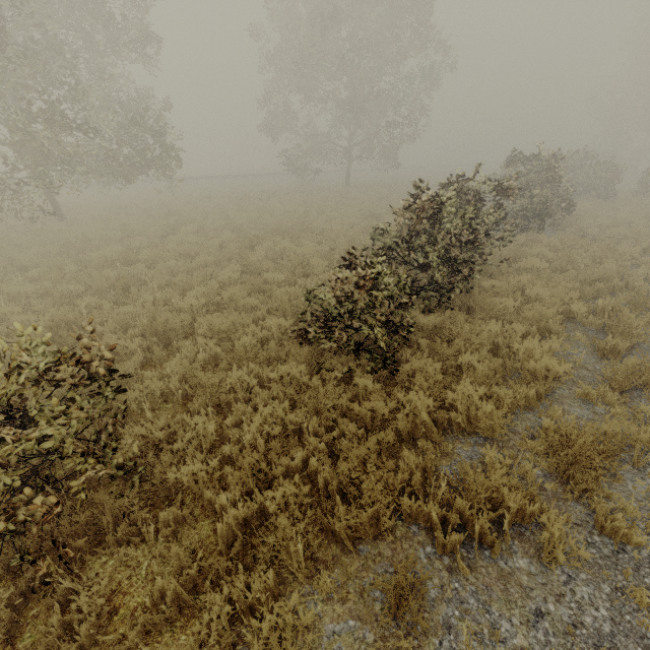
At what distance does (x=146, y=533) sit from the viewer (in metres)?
3.47

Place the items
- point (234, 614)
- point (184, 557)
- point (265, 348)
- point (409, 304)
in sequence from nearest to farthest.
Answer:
point (234, 614) → point (184, 557) → point (409, 304) → point (265, 348)

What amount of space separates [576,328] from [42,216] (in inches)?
894

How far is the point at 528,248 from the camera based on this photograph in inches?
501

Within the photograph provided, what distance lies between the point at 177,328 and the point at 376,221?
500 inches

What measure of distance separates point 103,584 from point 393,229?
7574mm

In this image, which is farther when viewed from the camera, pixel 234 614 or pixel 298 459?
pixel 298 459

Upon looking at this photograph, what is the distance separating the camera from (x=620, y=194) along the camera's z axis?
24.4m

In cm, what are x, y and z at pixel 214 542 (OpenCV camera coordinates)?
(-120, 237, 354)

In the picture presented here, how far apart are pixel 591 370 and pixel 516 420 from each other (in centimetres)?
235

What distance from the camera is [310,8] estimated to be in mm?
23859

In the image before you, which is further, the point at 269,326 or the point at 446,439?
the point at 269,326

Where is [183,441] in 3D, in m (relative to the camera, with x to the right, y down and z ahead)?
(-1.90, 1.56, 4.36)

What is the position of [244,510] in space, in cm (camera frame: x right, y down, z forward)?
(-89, 204, 357)

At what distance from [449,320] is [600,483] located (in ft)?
12.1

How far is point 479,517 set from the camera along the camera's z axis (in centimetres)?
326

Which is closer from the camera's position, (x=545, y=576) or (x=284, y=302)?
(x=545, y=576)

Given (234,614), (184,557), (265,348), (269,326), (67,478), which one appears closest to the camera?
(234,614)

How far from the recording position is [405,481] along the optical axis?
141 inches

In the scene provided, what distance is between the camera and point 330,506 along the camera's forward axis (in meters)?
3.76

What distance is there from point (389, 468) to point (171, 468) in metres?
2.53

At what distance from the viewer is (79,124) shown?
12.1m

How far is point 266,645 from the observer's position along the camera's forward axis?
269cm
